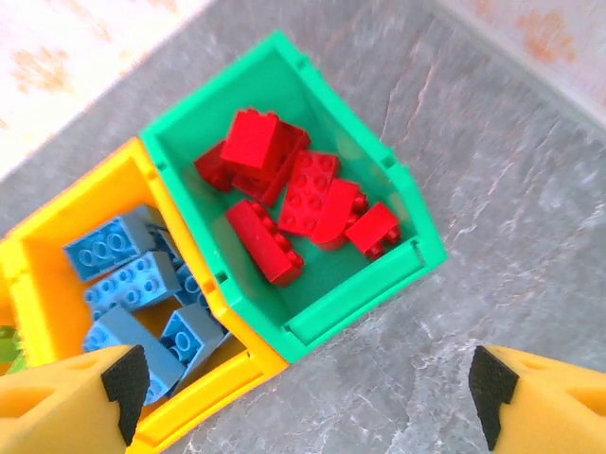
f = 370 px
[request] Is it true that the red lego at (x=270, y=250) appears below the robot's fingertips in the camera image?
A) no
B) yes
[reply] A
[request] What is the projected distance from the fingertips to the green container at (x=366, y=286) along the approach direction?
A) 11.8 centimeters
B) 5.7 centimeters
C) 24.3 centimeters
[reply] A
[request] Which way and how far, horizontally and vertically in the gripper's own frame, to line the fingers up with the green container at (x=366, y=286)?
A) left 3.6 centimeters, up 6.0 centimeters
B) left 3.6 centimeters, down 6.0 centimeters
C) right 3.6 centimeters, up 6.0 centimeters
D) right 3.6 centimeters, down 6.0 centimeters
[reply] D
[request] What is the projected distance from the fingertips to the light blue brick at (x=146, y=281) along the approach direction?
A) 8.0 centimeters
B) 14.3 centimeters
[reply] B
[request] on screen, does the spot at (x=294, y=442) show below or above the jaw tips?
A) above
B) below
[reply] B
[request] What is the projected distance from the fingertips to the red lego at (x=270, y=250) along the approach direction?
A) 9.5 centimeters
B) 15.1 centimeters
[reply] B
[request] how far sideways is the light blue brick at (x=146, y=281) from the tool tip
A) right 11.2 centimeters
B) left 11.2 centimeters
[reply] B
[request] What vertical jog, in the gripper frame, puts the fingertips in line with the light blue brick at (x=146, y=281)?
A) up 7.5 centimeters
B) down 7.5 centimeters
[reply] B
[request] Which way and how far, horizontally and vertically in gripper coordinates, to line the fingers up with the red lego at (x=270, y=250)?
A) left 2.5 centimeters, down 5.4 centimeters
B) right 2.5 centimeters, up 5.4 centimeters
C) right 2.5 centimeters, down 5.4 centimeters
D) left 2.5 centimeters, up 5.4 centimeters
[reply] A
